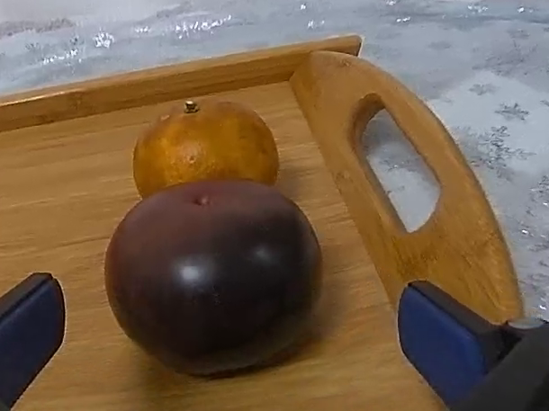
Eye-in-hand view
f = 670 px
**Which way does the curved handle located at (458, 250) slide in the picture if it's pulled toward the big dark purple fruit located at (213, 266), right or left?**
left

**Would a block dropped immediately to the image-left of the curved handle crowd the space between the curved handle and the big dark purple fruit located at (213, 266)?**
yes

